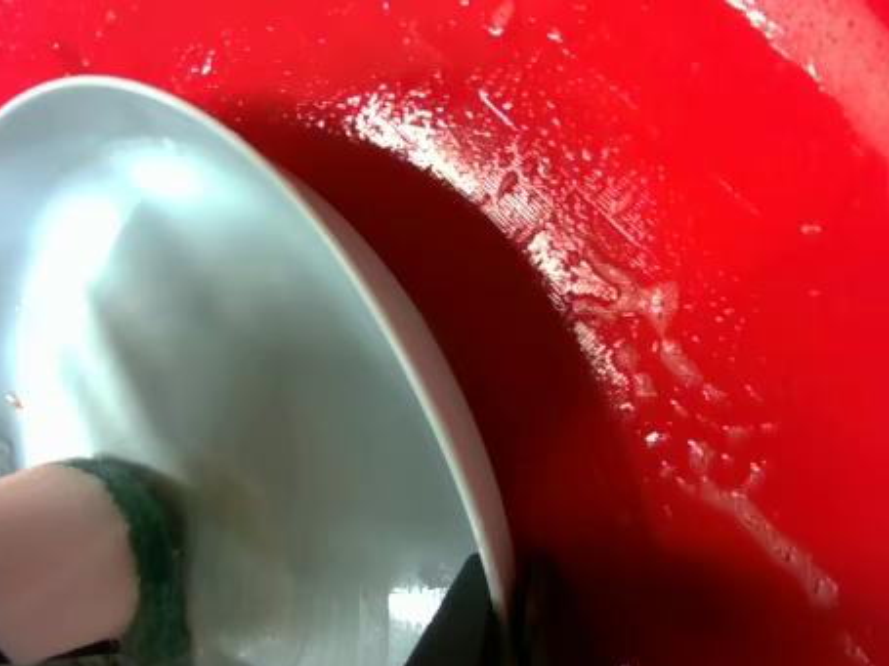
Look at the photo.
Query: In the gripper frame, what's the up/down move from the current aim to the glistening wet tray at (772, 293) in cm? Positive means down.
Result: -4.6
Query: What side-to-side motion aligns the claw with the glistening wet tray at (772, 293) in cm? Use signs: + is right.
Result: +3.1
